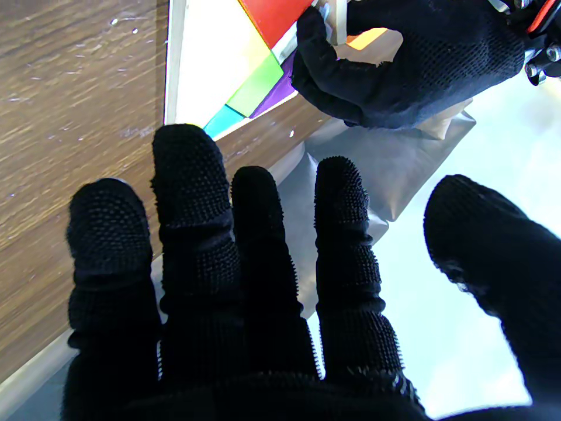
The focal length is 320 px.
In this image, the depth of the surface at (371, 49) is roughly 46.4 cm.
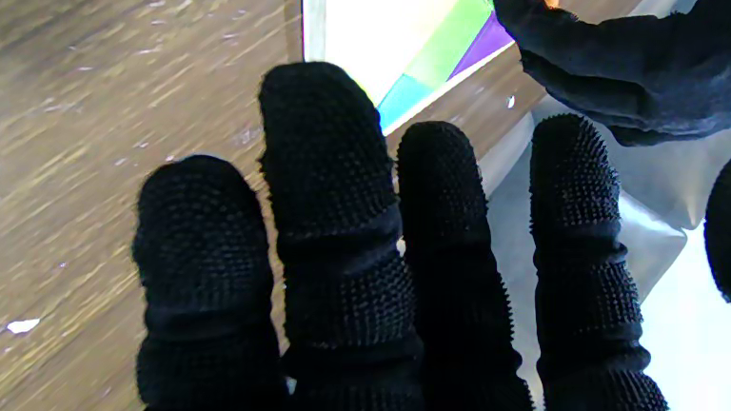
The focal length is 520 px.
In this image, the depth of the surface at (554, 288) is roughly 10.4 cm.
